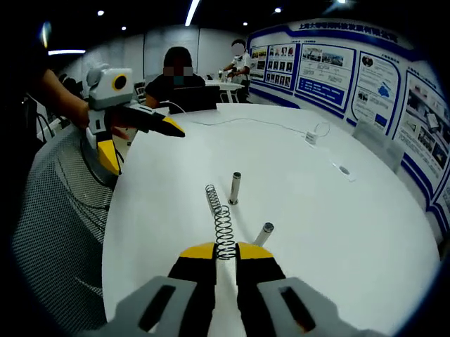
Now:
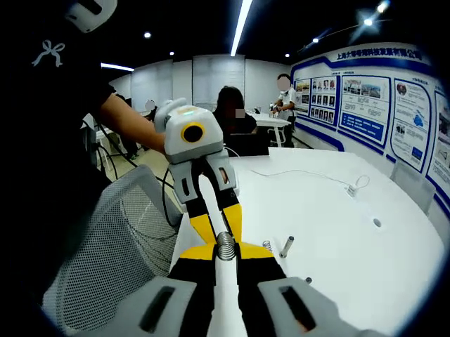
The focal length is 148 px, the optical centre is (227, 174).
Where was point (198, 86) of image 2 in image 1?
[149, 59]
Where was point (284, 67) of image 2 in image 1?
[241, 36]
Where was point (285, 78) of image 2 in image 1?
[240, 44]
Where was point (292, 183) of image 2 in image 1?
[241, 130]
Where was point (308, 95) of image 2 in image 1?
[264, 61]
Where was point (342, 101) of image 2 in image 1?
[300, 67]
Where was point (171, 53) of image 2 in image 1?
[124, 28]
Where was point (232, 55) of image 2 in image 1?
[186, 25]
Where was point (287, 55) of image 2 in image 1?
[245, 23]
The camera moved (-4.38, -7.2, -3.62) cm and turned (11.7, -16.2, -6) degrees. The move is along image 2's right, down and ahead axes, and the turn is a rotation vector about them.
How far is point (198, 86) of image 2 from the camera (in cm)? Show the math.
Same point in image 1: (149, 59)
Lens distortion: too large to triangulate
Depth by eye ≈ 399.5 cm
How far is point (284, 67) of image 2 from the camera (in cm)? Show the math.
Same point in image 1: (241, 36)
Lens distortion: too large to triangulate
Depth by eye ≈ 367.6 cm
